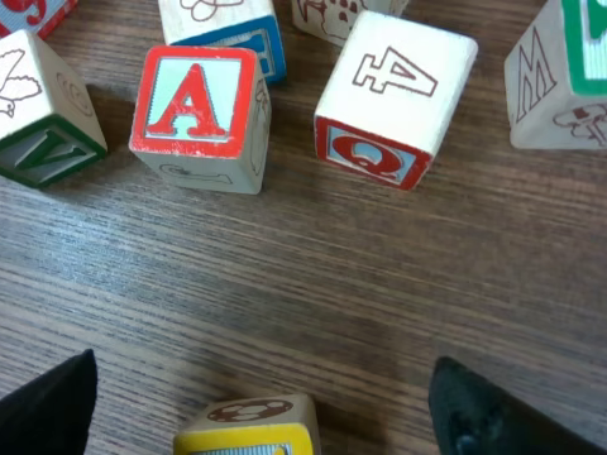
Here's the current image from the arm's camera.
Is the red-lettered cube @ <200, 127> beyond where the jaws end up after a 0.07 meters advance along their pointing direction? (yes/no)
No.
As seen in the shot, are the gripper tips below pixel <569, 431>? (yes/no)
No.
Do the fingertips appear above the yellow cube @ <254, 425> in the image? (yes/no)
Yes.
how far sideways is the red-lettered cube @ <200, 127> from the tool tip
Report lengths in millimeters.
The off-center distance of the red-lettered cube @ <200, 127> from the gripper centerline is 16 millimeters left.
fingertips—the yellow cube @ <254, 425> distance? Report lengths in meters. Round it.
The gap from the gripper tips to the yellow cube @ <254, 425> is around 0.01 meters.
